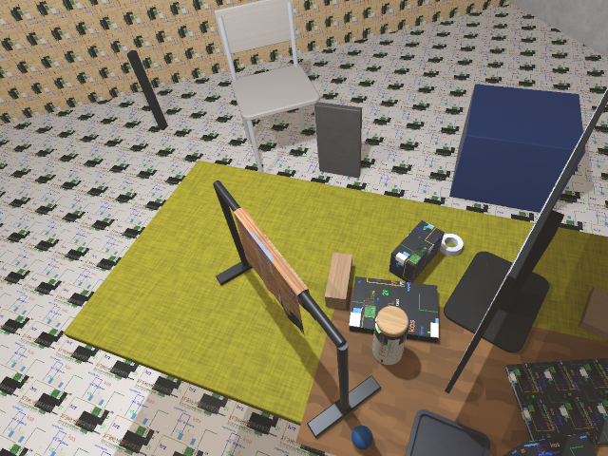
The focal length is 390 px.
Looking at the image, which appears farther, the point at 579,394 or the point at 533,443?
the point at 579,394

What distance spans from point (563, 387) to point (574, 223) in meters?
1.567

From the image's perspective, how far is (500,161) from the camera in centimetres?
192.7

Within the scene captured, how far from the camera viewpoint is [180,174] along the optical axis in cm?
254.4

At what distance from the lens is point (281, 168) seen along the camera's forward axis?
8.169 ft

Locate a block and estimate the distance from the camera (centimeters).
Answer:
[338, 280], 91.6 centimeters

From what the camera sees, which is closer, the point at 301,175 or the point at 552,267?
the point at 552,267

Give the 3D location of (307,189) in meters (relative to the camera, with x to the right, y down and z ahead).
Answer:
(0.010, -0.116, 1.185)

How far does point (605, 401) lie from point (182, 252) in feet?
3.236

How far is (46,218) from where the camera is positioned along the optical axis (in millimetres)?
2392

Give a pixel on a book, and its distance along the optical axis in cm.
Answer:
[399,295], 89.9 cm

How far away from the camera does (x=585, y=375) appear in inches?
30.11

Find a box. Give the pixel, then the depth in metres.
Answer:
(415,252), 0.910 metres

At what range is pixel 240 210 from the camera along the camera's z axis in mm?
729

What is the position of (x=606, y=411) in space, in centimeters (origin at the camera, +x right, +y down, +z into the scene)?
(55.3, 33.6, 72.2)

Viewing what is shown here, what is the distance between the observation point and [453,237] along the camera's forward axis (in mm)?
1000

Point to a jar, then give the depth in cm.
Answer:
[389, 334], 71.9 cm

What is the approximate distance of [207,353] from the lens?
0.879 metres

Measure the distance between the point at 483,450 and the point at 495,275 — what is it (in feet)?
1.255

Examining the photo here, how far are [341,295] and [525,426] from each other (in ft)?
1.381

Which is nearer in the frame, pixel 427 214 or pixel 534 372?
pixel 534 372
